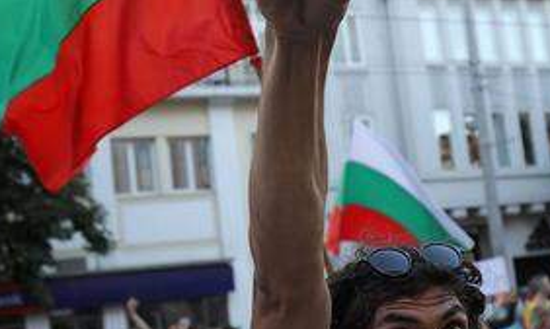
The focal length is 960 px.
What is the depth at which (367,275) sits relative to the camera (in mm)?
1934

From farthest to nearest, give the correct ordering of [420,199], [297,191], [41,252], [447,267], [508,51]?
1. [508,51]
2. [41,252]
3. [420,199]
4. [447,267]
5. [297,191]

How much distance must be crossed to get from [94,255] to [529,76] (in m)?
15.1

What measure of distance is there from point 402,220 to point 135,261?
710 inches

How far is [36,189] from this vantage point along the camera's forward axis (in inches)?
782

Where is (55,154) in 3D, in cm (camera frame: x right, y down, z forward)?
(-97, -4, 436)

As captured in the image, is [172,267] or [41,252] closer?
[41,252]

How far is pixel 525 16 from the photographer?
30.8m

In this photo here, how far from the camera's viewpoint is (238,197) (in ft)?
85.8

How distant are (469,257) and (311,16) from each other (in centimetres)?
87

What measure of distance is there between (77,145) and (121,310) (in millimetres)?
20633

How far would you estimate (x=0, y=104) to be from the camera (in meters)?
4.53

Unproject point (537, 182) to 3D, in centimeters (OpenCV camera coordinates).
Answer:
(842, 56, 3024)

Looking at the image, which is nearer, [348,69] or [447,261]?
[447,261]

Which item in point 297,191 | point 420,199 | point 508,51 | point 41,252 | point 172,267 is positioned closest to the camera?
point 297,191

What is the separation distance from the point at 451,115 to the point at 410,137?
1637 mm

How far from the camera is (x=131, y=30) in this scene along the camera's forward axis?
13.9 ft

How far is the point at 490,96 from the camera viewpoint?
3001 centimetres

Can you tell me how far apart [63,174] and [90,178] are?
68.5 ft

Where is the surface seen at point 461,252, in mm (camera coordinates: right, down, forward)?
(407, 192, 2071)

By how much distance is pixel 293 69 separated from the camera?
60.0 inches

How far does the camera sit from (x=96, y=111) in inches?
167

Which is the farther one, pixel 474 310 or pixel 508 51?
pixel 508 51
